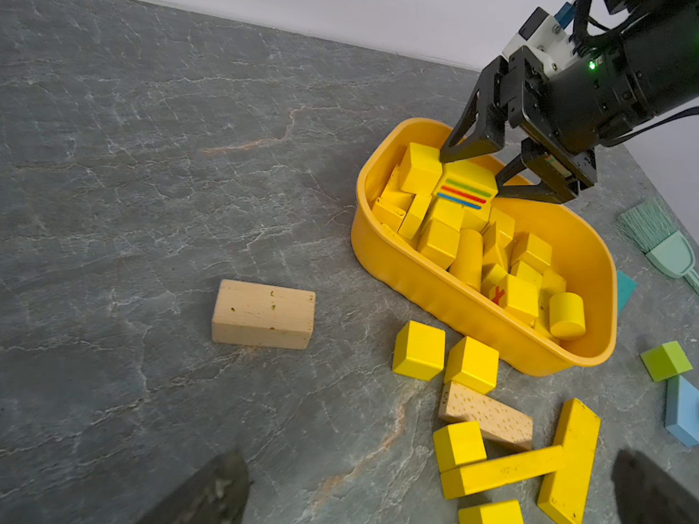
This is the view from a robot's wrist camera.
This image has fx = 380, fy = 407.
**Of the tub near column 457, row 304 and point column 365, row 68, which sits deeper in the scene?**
Point column 365, row 68

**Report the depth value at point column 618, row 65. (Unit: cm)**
19.6 cm

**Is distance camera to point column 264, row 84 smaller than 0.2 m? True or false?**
False

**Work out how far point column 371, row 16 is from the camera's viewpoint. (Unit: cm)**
51.0 cm

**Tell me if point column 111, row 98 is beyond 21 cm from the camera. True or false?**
True

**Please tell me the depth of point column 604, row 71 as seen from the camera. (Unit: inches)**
7.9 in

